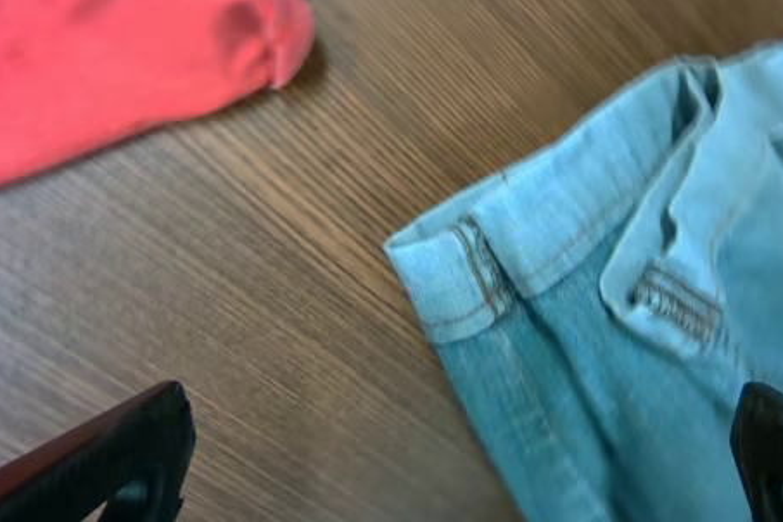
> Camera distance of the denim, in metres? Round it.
0.18 m
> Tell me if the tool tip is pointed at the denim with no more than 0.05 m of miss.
No
